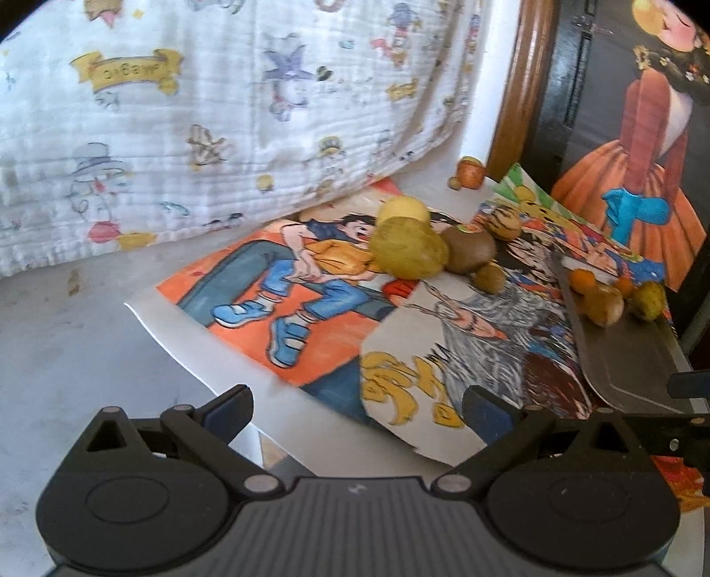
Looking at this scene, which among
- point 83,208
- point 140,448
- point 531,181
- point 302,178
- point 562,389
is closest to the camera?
point 140,448

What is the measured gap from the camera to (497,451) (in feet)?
0.23

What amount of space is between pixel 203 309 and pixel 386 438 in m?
0.14

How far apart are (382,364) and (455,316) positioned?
0.315 ft

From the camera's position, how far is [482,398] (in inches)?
4.56

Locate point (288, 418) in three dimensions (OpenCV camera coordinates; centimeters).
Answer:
(-3.6, 5.8, 16.3)

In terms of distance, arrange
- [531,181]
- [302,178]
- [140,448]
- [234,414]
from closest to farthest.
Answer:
1. [140,448]
2. [234,414]
3. [302,178]
4. [531,181]

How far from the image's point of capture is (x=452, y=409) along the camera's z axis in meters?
0.17

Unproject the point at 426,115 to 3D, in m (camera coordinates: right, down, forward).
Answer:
(0.106, -0.295, 0.436)

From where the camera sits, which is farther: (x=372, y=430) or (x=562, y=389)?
(x=562, y=389)

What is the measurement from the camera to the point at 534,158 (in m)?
0.79

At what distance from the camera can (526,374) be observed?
20.6cm

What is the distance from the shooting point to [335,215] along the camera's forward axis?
36.8 cm

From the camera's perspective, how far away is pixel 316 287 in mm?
252

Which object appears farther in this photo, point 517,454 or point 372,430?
point 372,430

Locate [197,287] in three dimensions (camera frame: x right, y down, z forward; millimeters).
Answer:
(-117, -14, 221)

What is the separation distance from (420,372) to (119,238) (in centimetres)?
21.4

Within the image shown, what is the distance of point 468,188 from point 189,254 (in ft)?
1.86

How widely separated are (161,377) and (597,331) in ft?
1.28

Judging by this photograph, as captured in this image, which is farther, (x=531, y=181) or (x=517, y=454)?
(x=531, y=181)

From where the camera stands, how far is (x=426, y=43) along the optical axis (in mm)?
307

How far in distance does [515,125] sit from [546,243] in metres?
0.35

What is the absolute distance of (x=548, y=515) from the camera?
1.64 inches
